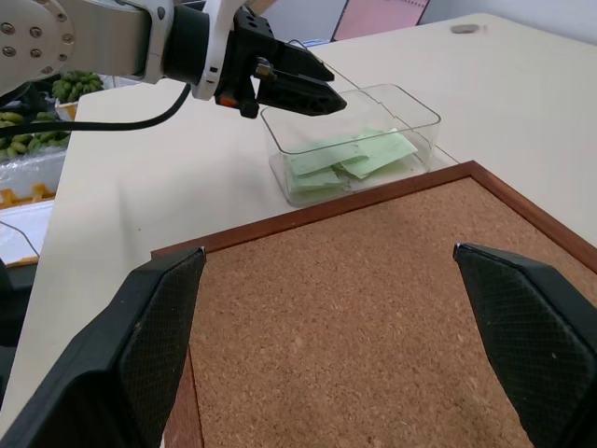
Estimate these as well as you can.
Q: The point at (x=381, y=399) is how far from the camera? Measure in m. Roughly is fine.
A: 0.18 m
Q: The point at (x=231, y=370) is how far from the camera? Measure in m. Roughly is fine.
A: 0.21 m
Q: The point at (x=313, y=326) is how far from the camera? Measure in m. Roughly is fine.
A: 0.22 m
